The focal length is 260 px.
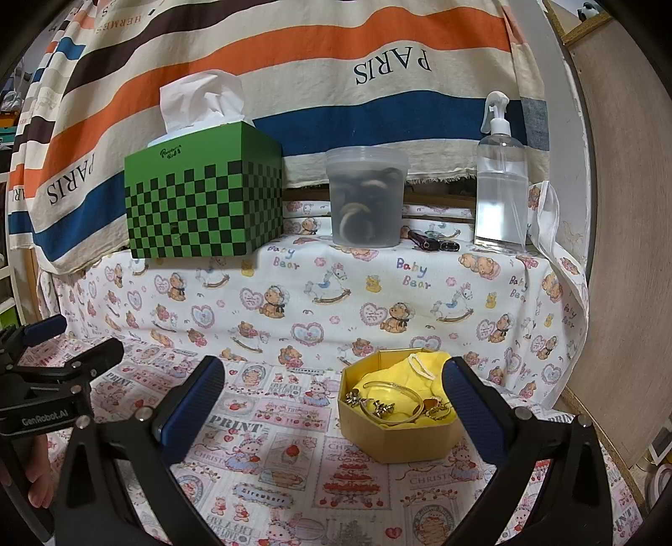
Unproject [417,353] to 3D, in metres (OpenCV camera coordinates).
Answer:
(0.088, 0.074, 0.256)

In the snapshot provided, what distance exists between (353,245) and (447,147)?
0.570 feet

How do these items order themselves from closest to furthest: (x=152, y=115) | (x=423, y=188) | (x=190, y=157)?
(x=190, y=157) → (x=152, y=115) → (x=423, y=188)

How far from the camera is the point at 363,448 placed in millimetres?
174

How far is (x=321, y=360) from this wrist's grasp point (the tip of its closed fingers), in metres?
0.167

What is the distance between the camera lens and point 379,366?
0.263 meters

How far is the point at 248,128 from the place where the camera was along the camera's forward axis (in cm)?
20.7

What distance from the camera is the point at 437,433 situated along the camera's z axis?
5.79 inches

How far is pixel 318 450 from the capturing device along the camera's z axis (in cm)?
17.8

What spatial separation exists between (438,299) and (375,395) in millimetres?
111

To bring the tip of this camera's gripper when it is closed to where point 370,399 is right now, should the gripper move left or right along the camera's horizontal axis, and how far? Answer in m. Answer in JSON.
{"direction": "right", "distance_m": 0.031}

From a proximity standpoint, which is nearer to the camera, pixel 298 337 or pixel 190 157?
pixel 190 157

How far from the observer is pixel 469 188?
34.9 centimetres

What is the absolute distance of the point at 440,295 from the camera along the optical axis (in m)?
0.239

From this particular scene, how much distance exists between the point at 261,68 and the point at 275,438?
0.434 m

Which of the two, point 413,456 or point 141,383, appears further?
point 141,383

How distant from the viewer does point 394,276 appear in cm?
24.1

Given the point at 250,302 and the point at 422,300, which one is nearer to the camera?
the point at 422,300

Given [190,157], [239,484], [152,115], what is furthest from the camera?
[152,115]

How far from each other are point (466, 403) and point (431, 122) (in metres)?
0.304

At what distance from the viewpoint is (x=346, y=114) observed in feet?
0.957

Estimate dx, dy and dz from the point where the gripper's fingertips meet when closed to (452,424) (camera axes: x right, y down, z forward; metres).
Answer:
(0.081, 0.062, 0.016)

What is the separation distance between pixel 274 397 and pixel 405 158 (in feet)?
0.924

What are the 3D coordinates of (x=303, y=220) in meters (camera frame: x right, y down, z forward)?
(-0.043, -0.088, 0.350)

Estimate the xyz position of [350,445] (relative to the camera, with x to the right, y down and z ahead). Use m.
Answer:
(0.014, 0.134, 0.182)

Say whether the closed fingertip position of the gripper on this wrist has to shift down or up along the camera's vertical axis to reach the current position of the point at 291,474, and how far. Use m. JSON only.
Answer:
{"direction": "down", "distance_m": 0.106}

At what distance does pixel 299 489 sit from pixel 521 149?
1.322 ft
